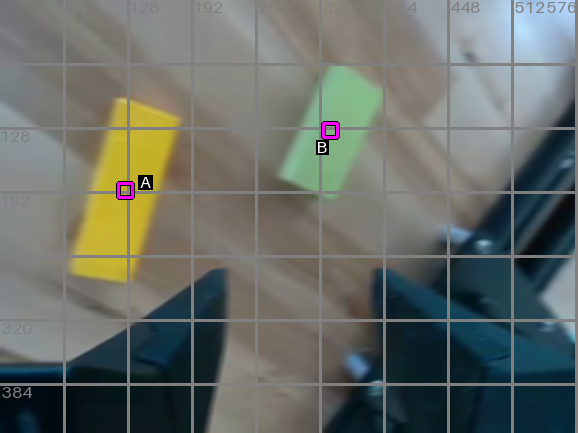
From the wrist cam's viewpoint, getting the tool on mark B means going up.
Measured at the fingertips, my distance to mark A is 3.6 inches.
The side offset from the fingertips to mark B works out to 0.8 inches right.
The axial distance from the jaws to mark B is 3.9 inches.
